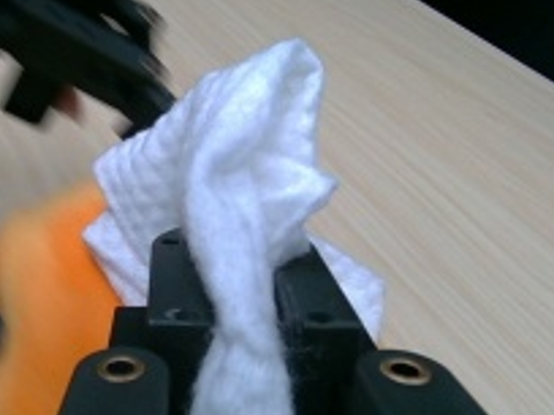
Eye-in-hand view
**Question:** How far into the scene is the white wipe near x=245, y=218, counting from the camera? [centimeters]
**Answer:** 8.9 cm

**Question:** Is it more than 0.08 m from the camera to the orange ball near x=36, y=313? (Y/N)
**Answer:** Y

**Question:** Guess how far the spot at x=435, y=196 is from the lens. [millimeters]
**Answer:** 388 mm

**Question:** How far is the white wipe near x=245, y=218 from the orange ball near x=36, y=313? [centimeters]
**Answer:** 4.5 cm

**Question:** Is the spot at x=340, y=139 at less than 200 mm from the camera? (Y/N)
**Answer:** N

